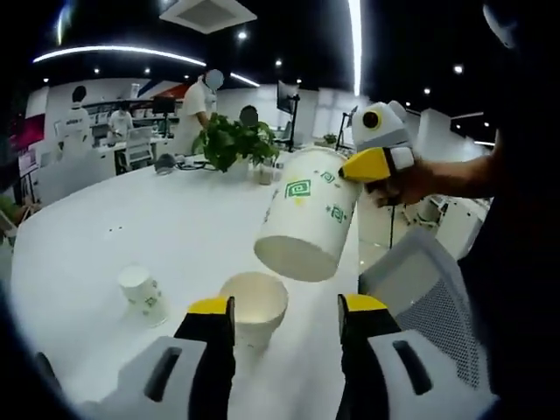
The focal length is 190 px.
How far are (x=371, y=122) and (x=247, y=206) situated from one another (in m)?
0.48

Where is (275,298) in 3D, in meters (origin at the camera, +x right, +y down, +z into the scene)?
(-0.010, 0.093, 0.177)

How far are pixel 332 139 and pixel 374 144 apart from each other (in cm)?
433.1

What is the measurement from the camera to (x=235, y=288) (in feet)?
0.60

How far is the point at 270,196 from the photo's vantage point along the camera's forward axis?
0.72 metres

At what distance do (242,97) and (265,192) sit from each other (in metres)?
6.00

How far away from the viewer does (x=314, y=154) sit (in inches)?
5.45

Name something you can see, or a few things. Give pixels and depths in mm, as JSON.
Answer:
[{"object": "paper cup", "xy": [309, 223], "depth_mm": 109}, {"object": "small cup", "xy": [143, 293], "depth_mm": 172}, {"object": "potted plant", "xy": [236, 143], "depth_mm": 713}, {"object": "white bench", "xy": [131, 227], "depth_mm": 382}, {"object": "upright cup", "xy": [252, 304], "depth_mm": 167}]

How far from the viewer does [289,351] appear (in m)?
0.21

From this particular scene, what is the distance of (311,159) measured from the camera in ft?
0.45

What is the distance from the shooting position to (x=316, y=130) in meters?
5.28

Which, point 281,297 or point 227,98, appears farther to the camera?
point 227,98

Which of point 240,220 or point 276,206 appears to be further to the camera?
point 240,220

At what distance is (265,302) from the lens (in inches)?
6.77

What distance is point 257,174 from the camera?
0.86 meters

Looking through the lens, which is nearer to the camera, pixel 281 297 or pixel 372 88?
pixel 281 297

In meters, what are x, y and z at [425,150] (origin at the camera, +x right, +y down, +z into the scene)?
(3.546, -1.471, 3.475)

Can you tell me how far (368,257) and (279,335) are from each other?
185.6 centimetres
